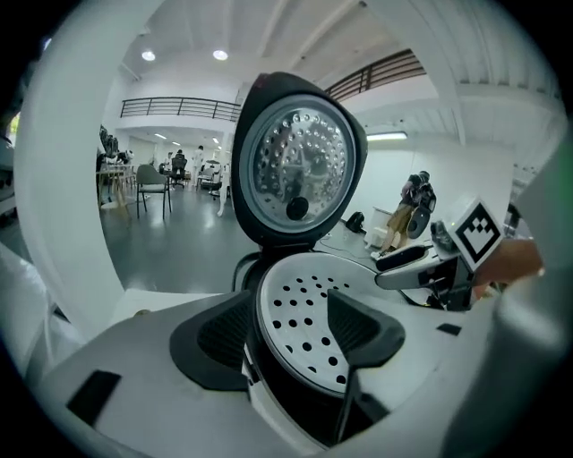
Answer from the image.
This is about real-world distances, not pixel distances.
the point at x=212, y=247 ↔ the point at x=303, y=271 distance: 153 cm
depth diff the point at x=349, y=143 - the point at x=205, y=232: -147 cm
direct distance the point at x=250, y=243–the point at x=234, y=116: 511 cm
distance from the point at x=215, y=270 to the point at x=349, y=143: 136 cm
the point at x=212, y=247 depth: 145 cm
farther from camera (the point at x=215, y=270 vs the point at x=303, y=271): The point at x=215, y=270
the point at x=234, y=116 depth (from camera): 396 cm
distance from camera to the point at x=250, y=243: 172 cm
